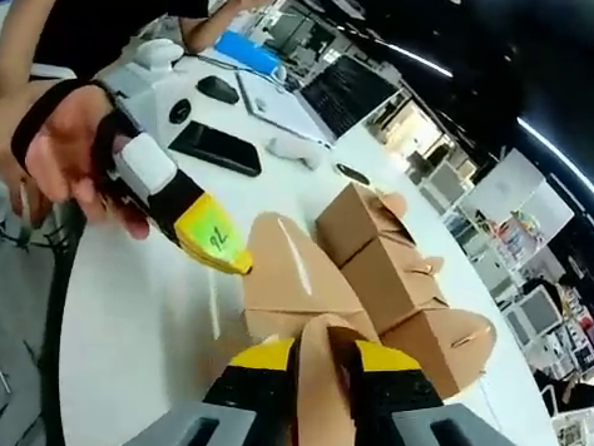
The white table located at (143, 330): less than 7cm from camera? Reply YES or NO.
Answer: NO
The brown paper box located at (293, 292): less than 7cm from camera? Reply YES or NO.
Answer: NO
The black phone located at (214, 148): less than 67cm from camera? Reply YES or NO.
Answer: YES
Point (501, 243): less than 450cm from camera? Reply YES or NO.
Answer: YES
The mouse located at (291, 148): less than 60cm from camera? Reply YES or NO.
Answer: YES
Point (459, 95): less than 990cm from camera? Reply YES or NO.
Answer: YES
